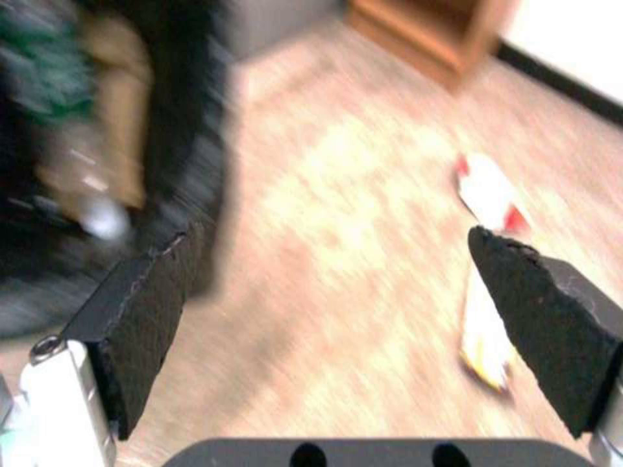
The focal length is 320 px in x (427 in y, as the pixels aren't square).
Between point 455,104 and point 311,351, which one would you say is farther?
point 455,104

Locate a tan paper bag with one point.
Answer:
[113, 130]

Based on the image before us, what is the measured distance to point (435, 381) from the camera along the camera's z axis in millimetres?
464

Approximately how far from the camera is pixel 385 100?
85.8cm

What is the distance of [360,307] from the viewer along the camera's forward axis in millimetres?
512

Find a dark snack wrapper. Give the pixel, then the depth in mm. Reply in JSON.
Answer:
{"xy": [483, 343], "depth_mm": 496}

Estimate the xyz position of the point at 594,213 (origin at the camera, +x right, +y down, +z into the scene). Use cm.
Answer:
(65.2, -3.7, 72.8)

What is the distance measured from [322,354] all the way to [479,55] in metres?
0.84

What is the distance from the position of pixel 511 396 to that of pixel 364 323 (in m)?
0.23

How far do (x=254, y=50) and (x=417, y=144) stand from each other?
1.486 feet

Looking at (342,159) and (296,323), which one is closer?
(296,323)

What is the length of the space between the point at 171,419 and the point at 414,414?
12.59 inches

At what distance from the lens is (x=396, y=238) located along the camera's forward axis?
602 millimetres

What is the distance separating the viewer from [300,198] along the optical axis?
0.62m

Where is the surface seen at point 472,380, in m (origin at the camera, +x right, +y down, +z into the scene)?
(0.241, 0.165, 0.474)

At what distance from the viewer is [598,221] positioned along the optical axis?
716 mm

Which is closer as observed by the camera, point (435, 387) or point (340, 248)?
point (435, 387)

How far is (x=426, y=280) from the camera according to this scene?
56.0 centimetres

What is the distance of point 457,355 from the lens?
19.37 inches

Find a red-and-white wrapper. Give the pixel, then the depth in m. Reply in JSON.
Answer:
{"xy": [489, 194], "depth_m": 0.649}
